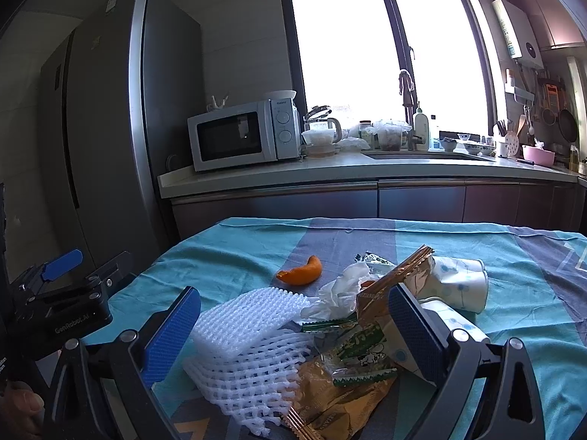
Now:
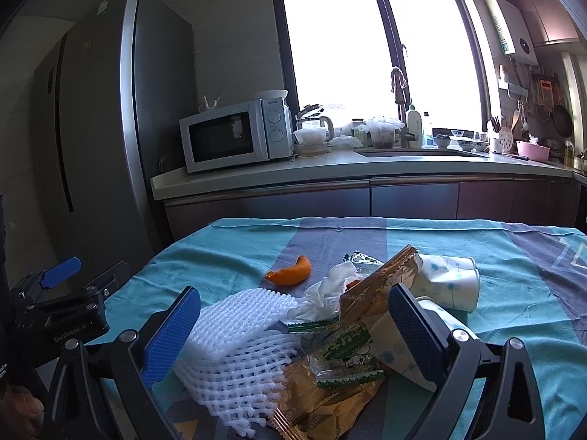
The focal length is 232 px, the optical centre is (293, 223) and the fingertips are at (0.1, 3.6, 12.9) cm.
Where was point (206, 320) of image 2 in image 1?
[219, 319]
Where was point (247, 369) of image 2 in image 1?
[261, 368]
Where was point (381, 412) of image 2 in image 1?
[393, 410]
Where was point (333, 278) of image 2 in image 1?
[347, 278]
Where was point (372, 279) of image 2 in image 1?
[390, 278]
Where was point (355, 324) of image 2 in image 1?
[370, 322]
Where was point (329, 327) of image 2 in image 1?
[344, 326]
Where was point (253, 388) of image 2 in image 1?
[268, 386]
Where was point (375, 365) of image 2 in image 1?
[389, 363]
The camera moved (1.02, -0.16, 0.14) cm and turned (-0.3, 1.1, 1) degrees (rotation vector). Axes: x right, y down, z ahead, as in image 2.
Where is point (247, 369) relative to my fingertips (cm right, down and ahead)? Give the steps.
Same point in image 1: (261, 368)
Lens distortion: too large to triangulate
Depth ≈ 15.7 cm
Right of the camera ≈ -3.7 cm
Down from the camera ≈ 11.7 cm
From the fingertips = (right, down, depth) - fingertips = (-3.7, 11.7, 15.7) - (0.1, 3.6, 12.9) = (-3.8, 8.1, 2.8) cm
Between the fingers? no
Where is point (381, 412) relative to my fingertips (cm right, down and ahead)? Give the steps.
Same point in image 1: (393, 410)
Lens distortion: too large to triangulate
Depth ≈ 12.1 cm
Right of the camera ≈ 6.6 cm
Down from the camera ≈ 14.1 cm
From the fingertips = (right, down, depth) - fingertips = (6.6, 14.1, 12.1) - (0.1, 3.6, 12.9) = (6.5, 10.5, -0.8) cm
Between the fingers? no
